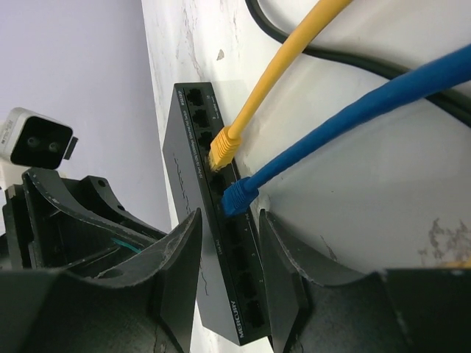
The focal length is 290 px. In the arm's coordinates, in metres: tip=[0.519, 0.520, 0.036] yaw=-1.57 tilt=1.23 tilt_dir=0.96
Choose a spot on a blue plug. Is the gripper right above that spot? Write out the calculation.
Blue plug: at (237, 197)
Spot straight below the gripper: (233, 216)
Error right in the image ≈ 0.006 m
Error up in the image ≈ 0.013 m
Image right, in the arm's axes = (cos(yaw), sin(yaw)) = (cos(-1.57), sin(-1.57)) = (0.001, -1.000)
Image up, in the arm's axes = (-sin(yaw), cos(yaw)) = (1.000, 0.001)
Move = error right * image right + error up * image up = 0.006 * (0.001, -1.000) + 0.013 * (1.000, 0.001) = (0.013, -0.006) m
Goal = tip + move = (0.519, 0.520) + (0.013, -0.006) = (0.532, 0.514) m
Distance to move = sqrt(0.013^2 + (-0.006)^2) = 0.014 m
Lined up (within 0.02 m)? 0.014 < 0.02, so yes
